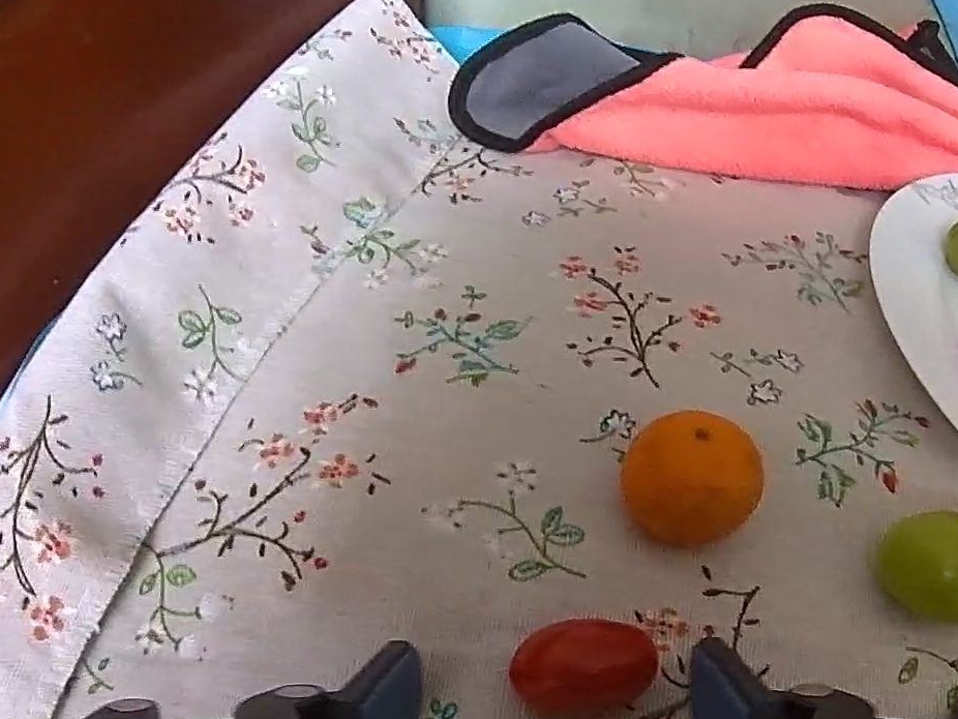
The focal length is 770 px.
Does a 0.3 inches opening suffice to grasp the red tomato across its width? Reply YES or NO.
NO

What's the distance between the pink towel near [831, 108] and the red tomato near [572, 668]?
Straight line: 10.0 inches.

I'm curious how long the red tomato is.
around 1.2 inches

